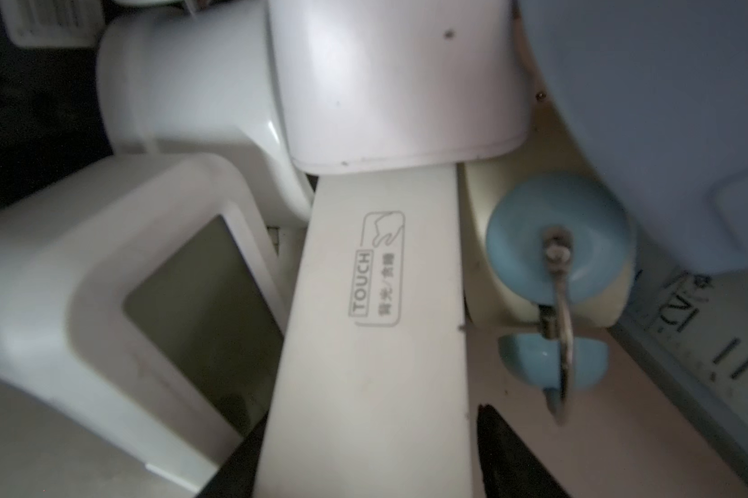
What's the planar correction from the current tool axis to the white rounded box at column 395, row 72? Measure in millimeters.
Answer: 2 mm to the right / 90 mm up
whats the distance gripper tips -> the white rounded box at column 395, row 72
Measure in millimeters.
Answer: approx. 91 mm
